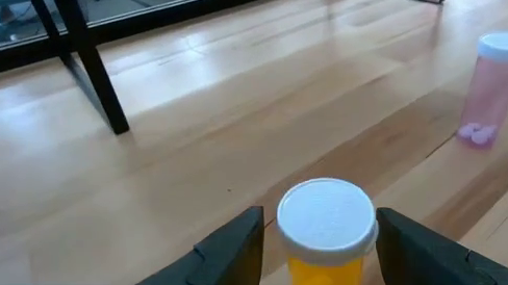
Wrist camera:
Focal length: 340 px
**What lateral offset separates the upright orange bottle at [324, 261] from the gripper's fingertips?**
Left by 0.3 cm.

